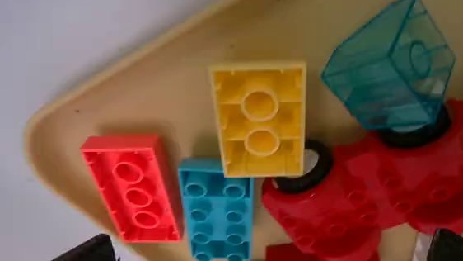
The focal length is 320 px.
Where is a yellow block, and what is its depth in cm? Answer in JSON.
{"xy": [292, 121], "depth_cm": 12.4}
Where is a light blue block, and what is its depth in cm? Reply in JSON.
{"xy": [218, 212], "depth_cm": 15.1}
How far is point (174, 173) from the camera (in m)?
0.162
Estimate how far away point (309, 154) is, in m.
0.137
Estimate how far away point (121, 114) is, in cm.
14.2
